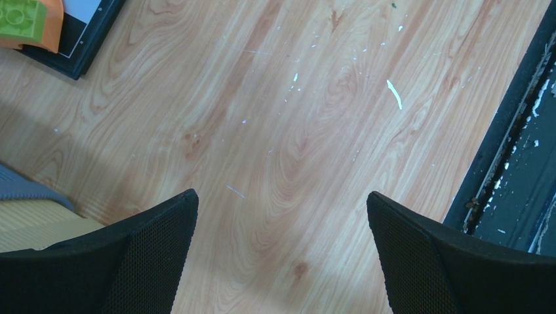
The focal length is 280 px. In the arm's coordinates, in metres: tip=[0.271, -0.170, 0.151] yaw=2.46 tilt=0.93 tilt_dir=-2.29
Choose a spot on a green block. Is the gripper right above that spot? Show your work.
Green block: pixel (19, 19)
Where the gripper would land: (277, 185)
Gap right in the picture: about -0.212 m
Gap up in the picture: about 0.133 m
Picture right, in the arm's axes = (cos(yaw), sin(yaw)) = (cos(2.46), sin(2.46)) = (-0.777, 0.630)
Picture up, in the arm's axes = (-sin(yaw), cos(yaw)) = (-0.630, -0.777)
Move = gap right * picture right + gap up * picture up = -0.212 * (-0.777, 0.630) + 0.133 * (-0.630, -0.777) = (0.081, -0.237) m
Target = tip + move = (0.271, -0.170) + (0.081, -0.237) = (0.352, -0.407) m
Length of the move = sqrt(0.081^2 + (-0.237)^2) = 0.250 m
Lined up (within 0.02 m)? 0.250 >= 0.02, so no
